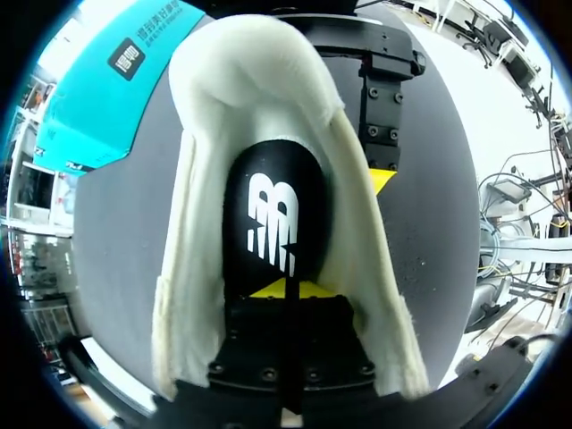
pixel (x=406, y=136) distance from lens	13 centimeters
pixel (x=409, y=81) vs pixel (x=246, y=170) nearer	Pixel (x=246, y=170)
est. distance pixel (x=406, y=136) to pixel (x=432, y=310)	16 centimeters
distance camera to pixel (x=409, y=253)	12 centimeters
